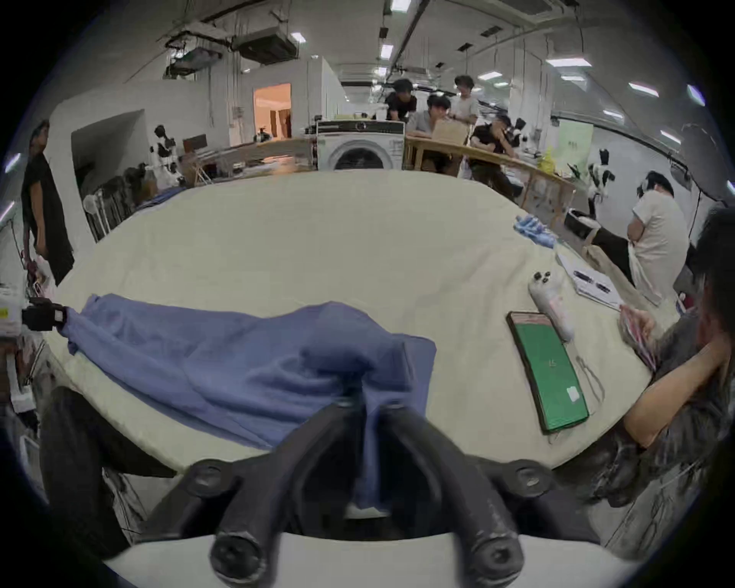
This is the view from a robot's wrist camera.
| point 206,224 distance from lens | 46.1 centimeters |
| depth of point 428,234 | 41.5 centimeters |
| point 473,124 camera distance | 173.0 centimeters |
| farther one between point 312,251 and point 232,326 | Point 312,251 |
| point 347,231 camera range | 41.0 centimeters |
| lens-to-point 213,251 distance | 35.5 centimeters |
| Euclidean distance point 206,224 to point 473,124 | 264.5 centimeters |
